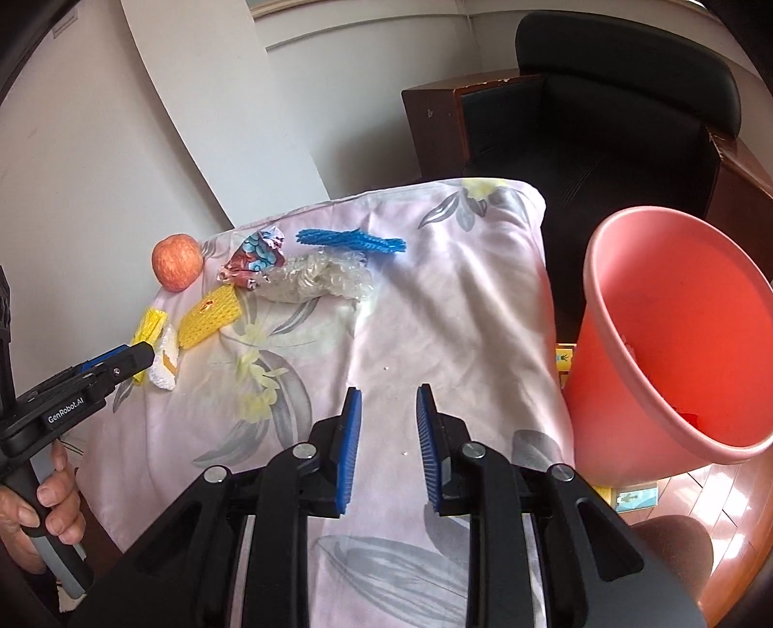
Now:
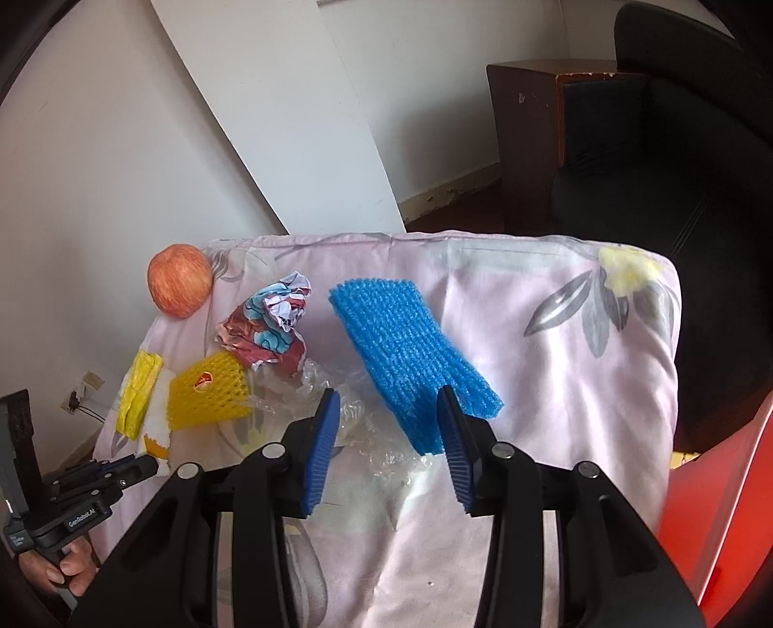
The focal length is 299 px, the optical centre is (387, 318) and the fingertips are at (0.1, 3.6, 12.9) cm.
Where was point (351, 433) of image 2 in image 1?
[320, 275]
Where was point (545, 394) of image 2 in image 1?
[433, 245]
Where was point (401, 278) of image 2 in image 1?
[342, 220]
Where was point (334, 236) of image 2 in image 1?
[296, 210]
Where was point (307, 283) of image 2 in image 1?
[281, 235]
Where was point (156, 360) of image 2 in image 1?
[162, 314]
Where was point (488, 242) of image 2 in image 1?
[391, 190]
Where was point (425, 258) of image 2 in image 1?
[355, 206]
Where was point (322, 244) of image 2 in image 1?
[288, 216]
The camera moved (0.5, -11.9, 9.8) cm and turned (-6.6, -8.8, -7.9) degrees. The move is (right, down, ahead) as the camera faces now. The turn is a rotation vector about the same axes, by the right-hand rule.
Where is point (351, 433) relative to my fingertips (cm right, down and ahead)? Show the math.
Same point in image 1: (320, 275)
Lens distortion: small
Corrected for the turn = (320, 275) rotated by (6.6, 8.8, 7.9) degrees = (375, 235)
Parallax in y = 235 − 433 = -198 px
Pixels from centre = 235 − 318 = -83 px
Depth = (focal length × move down − pixels from centre × move ahead) ÷ parallax = (299 × (-11.9) − (-83) × 9.8) ÷ (-198) = (-3558.1 − (-813.4)) ÷ (-198) = -2744.7 ÷ (-198) = 13.9 cm
Right of the camera ≈ -1.7 cm
Down from the camera ≈ 5.7 cm
Offset = (right, down, depth) − fingertips = (-1.7, 5.7, 13.9) − (0.1, 3.6, 12.9) = (-1.8, 2.1, 1.0) cm
Between the fingers? no
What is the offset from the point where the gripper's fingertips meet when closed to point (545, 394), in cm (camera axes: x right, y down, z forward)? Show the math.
Same point in image 1: (433, 245)
Lens distortion: too large to triangulate
Depth by eye ≈ 13.4 cm
Right of the camera ≈ 8.1 cm
Down from the camera ≈ 3.9 cm
Offset = (right, down, depth) − fingertips = (8.1, 3.9, 13.4) − (0.1, 3.6, 12.9) = (8.0, 0.3, 0.5) cm
Between the fingers? no
